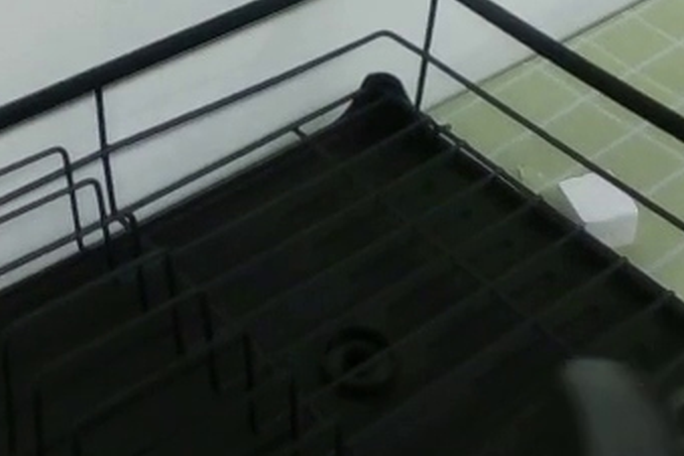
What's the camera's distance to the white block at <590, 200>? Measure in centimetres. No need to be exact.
68
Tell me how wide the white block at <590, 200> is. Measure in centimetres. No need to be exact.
5
